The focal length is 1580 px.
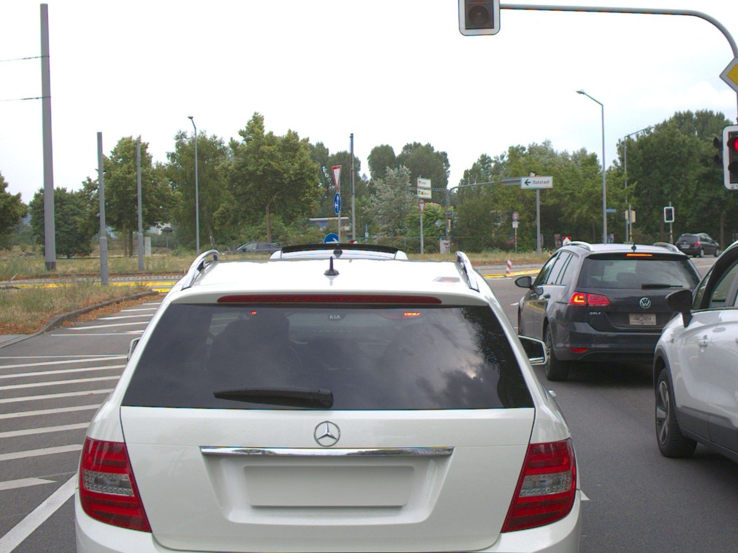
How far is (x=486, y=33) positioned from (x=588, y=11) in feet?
5.41

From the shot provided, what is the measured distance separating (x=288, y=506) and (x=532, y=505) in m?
0.75

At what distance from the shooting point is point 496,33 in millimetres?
24612

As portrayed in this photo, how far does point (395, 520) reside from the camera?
480 cm

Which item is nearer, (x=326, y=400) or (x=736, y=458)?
(x=326, y=400)

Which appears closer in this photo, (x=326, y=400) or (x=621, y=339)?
(x=326, y=400)

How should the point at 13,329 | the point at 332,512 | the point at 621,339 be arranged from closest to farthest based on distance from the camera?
the point at 332,512
the point at 621,339
the point at 13,329

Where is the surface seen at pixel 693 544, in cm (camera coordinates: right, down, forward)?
(164, 135, 801)

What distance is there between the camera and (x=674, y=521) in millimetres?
8602

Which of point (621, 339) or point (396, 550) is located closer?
point (396, 550)

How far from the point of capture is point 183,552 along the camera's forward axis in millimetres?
4817

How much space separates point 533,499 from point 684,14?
20595mm

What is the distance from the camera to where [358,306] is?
5.09 m

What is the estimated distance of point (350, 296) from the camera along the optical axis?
17.0ft

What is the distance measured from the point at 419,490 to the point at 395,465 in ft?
0.34

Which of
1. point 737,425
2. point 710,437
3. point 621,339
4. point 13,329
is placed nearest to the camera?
point 737,425

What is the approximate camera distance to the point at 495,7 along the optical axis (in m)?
24.6

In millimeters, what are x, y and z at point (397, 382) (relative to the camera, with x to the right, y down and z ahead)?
(106, 387, 5789)

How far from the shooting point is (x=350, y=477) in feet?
15.8

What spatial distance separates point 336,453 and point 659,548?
347cm

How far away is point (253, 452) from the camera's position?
480cm

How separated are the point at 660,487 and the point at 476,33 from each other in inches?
615

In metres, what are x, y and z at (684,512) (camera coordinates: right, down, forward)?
(1.77, 1.31, 8.86)
